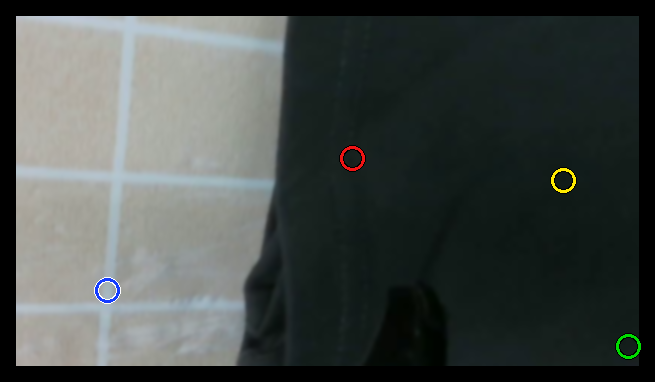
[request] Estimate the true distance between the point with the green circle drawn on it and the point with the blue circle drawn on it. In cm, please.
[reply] 18.0
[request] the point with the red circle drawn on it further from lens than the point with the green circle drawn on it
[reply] Nope
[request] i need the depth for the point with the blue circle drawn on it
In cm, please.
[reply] 19.8
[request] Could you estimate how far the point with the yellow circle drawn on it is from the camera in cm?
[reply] 21.6
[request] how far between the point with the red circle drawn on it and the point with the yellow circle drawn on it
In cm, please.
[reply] 7.2
